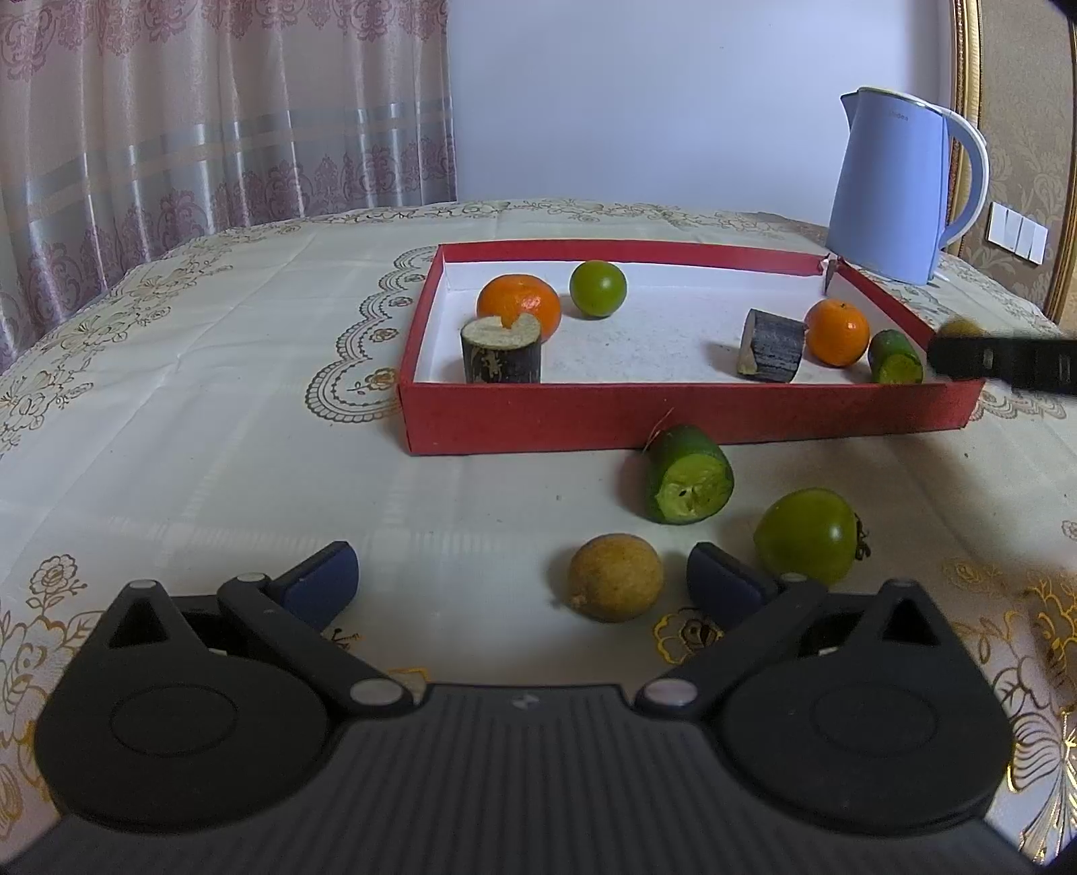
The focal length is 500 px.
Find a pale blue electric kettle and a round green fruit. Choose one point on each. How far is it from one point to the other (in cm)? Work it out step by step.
Pale blue electric kettle: pixel (888, 220), depth ~ 42.3 cm
Round green fruit: pixel (596, 287), depth ~ 27.7 cm
Offset across the image ~ 39.8 cm
Depth offset = 42.3 - 27.7 = 14.6 cm
Straight-line distance = sqrt(offset across the image**2 + depth offset**2) = sqrt(39.8**2 + 14.6**2) = 42.4 cm
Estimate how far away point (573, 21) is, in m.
0.877
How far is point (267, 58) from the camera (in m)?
0.638
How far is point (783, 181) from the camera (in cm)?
92.7
